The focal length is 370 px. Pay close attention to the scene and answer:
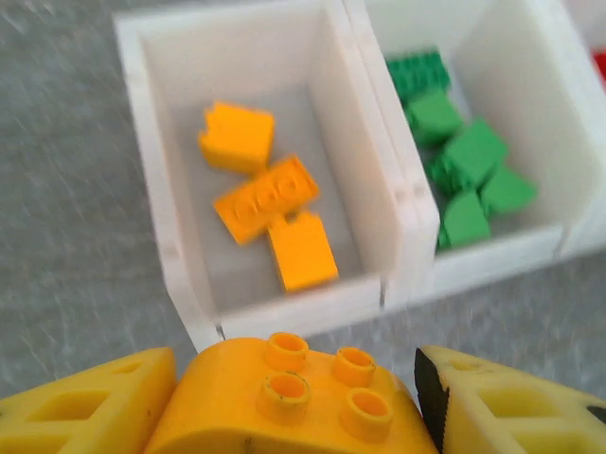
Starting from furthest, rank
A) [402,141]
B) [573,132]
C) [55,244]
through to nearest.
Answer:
[55,244] → [573,132] → [402,141]

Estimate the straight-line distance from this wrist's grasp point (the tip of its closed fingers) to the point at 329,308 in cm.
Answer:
10.8

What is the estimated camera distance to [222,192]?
0.251 meters

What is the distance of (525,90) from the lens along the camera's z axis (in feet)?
0.775

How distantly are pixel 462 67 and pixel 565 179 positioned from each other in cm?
11.7

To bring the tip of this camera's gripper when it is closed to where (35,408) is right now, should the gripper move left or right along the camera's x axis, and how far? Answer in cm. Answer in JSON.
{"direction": "left", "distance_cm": 4.7}

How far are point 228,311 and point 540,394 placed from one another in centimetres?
19.0

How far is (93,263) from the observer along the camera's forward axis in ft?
0.764

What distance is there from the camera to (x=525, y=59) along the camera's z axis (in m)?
0.231

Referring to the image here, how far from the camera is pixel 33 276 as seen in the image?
22.7 centimetres

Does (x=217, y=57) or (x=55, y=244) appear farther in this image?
(x=55, y=244)

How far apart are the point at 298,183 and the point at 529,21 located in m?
0.169

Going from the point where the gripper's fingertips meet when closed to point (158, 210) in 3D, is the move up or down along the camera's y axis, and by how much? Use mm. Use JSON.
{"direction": "up", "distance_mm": 43}

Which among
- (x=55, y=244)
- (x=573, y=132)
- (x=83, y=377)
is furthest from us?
(x=55, y=244)

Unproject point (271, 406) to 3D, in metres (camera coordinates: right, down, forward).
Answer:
(-0.004, 0.029, 0.061)

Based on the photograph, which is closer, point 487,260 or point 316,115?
point 487,260

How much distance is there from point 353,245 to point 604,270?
0.190m

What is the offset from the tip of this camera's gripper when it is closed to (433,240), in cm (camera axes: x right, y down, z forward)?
(6.6, -2.8, 9.1)

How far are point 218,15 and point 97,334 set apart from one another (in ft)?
0.641

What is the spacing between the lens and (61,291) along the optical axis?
0.745 feet

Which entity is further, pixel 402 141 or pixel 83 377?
pixel 402 141

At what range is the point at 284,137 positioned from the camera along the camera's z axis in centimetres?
26.4

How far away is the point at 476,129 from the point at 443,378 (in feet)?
0.696

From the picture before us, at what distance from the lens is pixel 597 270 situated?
0.891 ft

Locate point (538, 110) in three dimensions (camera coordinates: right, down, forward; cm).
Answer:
(15.0, -7.4, 23.0)

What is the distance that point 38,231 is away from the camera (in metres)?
0.233

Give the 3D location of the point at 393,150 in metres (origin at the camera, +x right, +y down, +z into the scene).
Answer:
(0.047, -0.039, 0.186)
